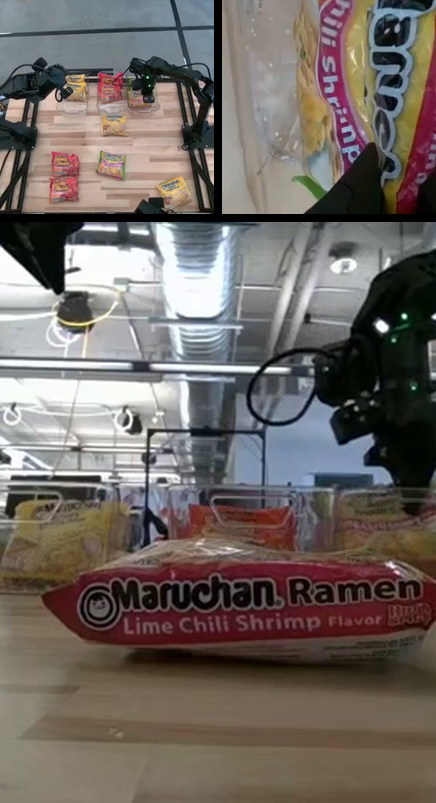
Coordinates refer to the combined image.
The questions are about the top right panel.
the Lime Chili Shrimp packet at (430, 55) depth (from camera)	6.3 cm
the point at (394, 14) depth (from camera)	6.5 cm
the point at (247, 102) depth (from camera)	21.9 cm
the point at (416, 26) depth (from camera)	6.4 cm
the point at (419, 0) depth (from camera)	6.3 cm
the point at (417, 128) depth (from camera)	6.7 cm
